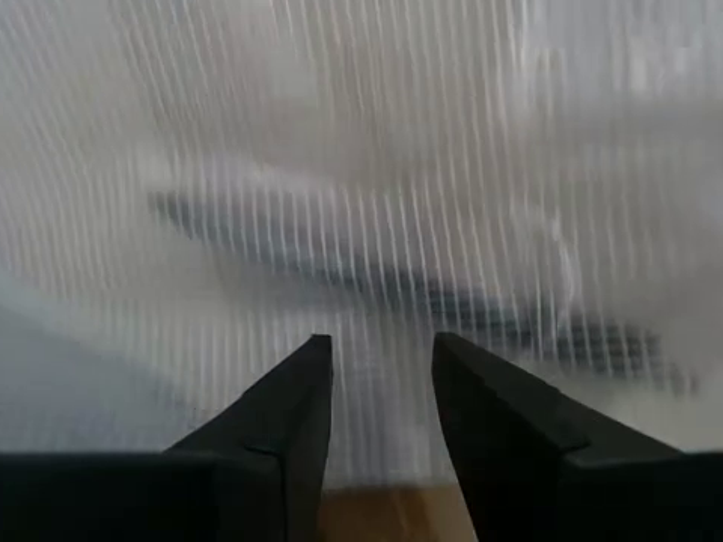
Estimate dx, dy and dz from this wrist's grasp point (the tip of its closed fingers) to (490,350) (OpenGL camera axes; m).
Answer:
(0.028, -0.001, -0.020)

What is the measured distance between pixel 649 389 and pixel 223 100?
13.5 centimetres

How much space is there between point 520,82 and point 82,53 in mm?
120

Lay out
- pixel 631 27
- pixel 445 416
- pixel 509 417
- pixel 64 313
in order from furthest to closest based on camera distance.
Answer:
pixel 64 313, pixel 631 27, pixel 445 416, pixel 509 417

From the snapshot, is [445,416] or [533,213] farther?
[533,213]

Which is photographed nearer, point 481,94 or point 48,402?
point 481,94

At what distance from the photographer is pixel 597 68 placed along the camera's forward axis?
121mm

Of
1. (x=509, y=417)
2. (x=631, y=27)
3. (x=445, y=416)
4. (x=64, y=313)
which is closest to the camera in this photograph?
(x=509, y=417)

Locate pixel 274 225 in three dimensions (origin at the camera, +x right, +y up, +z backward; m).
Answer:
(-0.025, 0.013, -0.138)

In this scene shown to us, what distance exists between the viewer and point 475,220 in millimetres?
129

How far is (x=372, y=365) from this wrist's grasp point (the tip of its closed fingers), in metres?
0.028

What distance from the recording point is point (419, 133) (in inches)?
5.02

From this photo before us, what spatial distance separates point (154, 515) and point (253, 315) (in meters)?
0.109

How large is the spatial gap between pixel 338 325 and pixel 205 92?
7.4 cm

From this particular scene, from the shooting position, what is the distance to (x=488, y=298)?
13.0 cm

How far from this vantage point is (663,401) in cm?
12.7

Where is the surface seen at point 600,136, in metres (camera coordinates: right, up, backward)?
(0.059, 0.033, -0.122)

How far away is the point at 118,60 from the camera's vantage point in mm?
133

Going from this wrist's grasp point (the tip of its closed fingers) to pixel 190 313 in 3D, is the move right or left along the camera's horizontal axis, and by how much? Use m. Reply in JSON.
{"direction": "left", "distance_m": 0.057}

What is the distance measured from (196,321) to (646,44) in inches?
5.47

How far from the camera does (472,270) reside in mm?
131

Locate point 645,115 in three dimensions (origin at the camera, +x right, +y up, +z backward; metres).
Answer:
(0.069, 0.038, -0.121)

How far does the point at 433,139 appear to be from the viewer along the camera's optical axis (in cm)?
12.7

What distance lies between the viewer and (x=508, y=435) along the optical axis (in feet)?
0.232

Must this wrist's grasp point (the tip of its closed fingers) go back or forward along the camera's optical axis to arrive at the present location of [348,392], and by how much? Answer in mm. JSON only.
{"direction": "forward", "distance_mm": 28}

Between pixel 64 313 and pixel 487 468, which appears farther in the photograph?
pixel 64 313

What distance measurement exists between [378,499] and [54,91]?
14.9cm
